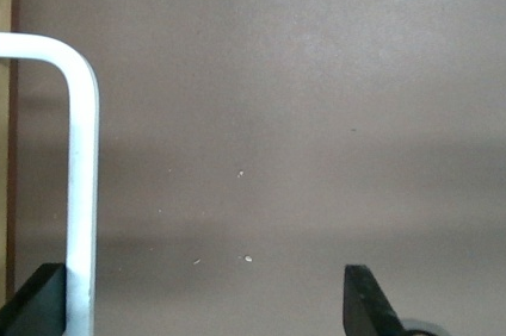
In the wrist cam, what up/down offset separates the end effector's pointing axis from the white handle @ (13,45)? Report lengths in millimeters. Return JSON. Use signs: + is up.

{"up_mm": 86}

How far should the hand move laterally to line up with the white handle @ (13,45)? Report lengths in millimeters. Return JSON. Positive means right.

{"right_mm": -58}

